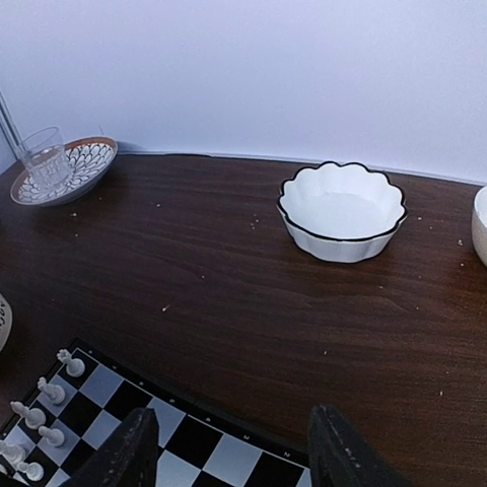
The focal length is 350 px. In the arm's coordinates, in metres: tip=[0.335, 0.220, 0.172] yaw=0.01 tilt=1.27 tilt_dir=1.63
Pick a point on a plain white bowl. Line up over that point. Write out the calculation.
Plain white bowl: at (341, 210)
Where the gripper would land: below the image
Gap right in the image: about 0.107 m
Gap up in the image: about 0.282 m
Image right, in the arm's axes = (cos(yaw), sin(yaw)) = (cos(0.01), sin(0.01)) = (1.000, 0.010)
Image up, in the arm's axes = (-sin(yaw), cos(yaw)) = (-0.010, 1.000)
Move = gap right * image right + gap up * image up = 0.107 * (1.000, 0.010) + 0.282 * (-0.010, 1.000) = (0.104, 0.283) m
New position = tip + move = (0.335, 0.220) + (0.104, 0.283) = (0.439, 0.503) m
Length of the move = sqrt(0.104^2 + 0.283^2) = 0.302 m
Lined up to begin with (within 0.02 m)? 0.302 >= 0.02, so no
